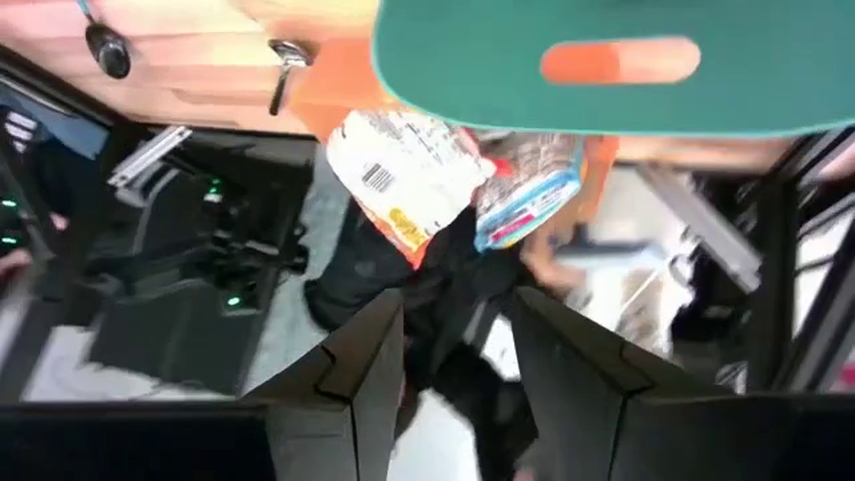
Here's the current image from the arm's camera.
L/R offset to the barcode at (378, 179) from the tips (millimeters)?
Left 47 mm
What is the current distance between the fingertips and the food packet at (410, 171) (millimeters)?
222 mm
Along the gripper's pointing direction, would the barcode at (378, 179) lie beyond a 400 mm advance?
No
